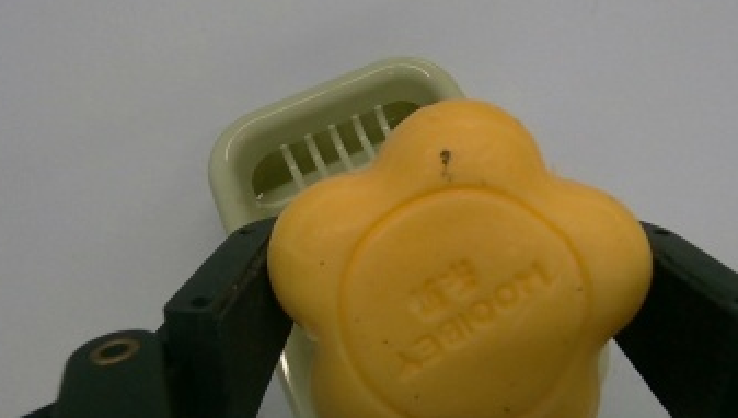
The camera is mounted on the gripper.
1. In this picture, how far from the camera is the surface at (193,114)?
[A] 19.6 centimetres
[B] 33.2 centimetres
A
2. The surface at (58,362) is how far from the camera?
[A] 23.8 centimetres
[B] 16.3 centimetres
B
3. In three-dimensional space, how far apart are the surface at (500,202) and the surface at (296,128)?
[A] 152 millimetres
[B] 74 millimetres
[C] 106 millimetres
C
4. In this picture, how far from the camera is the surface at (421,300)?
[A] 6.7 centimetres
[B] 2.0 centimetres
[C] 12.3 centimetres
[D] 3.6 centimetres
A
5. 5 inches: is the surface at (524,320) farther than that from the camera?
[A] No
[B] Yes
A
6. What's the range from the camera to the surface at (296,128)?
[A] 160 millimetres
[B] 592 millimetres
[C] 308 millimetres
A
